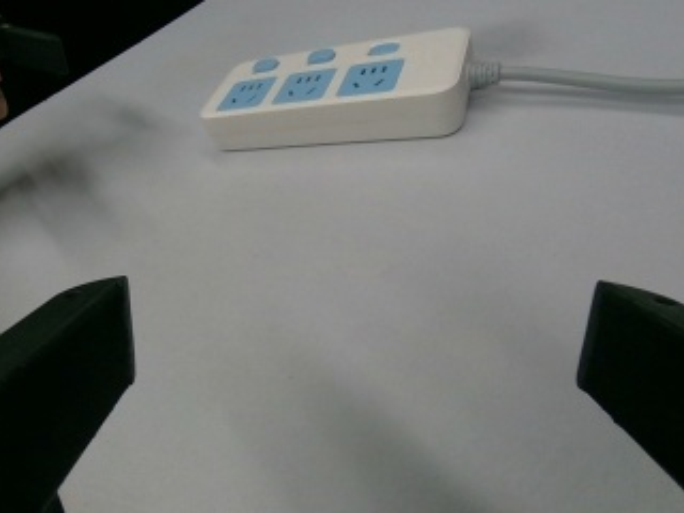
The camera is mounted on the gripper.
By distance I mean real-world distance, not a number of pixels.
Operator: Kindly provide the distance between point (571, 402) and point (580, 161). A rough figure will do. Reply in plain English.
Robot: Point (571, 402) and point (580, 161) sit about 117mm from each other.
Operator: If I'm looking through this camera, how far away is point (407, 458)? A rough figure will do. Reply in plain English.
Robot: Measured from the camera, point (407, 458) is 158mm away.
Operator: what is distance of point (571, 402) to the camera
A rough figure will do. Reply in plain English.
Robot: In this image, the depth of point (571, 402) is roughly 156mm.
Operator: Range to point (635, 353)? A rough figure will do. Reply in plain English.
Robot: In camera coordinates, point (635, 353) has a depth of 79mm.
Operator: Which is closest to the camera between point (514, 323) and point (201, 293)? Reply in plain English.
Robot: Between point (514, 323) and point (201, 293), the lens is nearest to point (514, 323).
